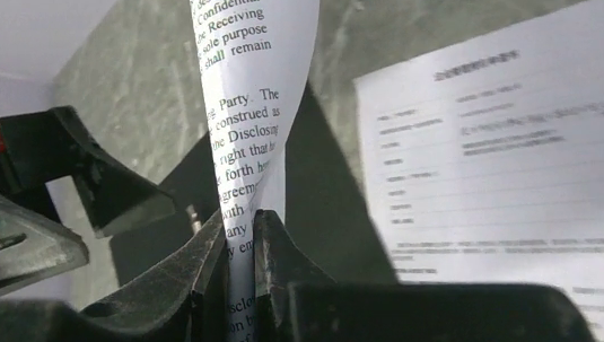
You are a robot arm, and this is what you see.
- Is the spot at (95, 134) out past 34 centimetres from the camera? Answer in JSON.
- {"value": true}
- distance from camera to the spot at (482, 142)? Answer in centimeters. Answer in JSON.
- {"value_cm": 35.2}
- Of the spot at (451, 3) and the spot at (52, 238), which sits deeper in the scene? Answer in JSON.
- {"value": "spot at (451, 3)"}
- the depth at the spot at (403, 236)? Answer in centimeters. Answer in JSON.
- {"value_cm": 39.8}
